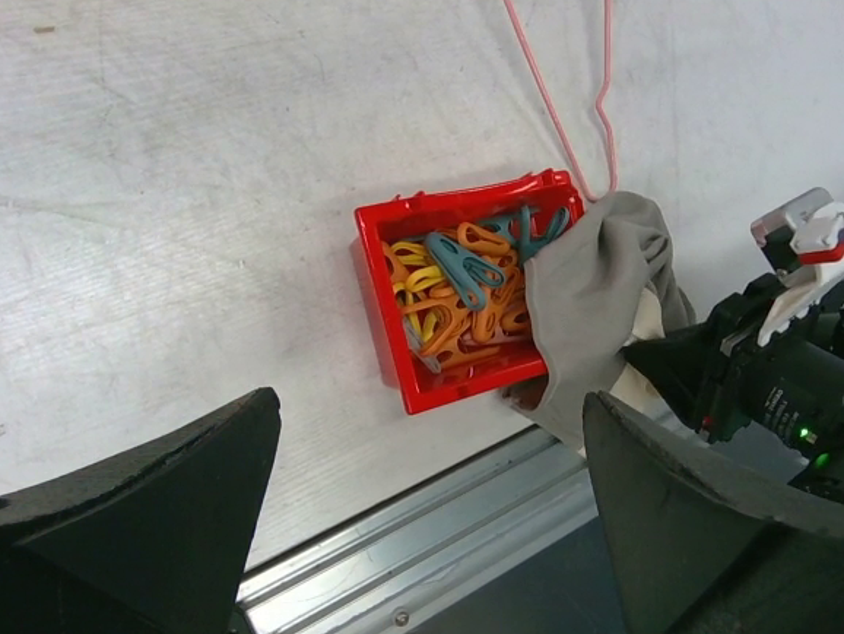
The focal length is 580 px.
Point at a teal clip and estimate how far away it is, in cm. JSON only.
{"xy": [463, 269], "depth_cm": 35.4}
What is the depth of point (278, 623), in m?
0.37
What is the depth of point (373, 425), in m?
0.39
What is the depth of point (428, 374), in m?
0.37
